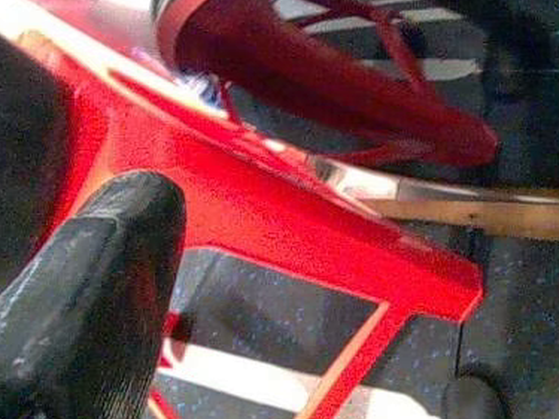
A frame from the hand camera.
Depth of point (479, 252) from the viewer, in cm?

68

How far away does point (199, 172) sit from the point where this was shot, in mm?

433

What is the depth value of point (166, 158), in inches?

17

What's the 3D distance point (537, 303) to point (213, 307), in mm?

491

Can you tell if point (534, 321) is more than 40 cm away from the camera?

yep

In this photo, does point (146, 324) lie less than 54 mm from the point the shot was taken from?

nope

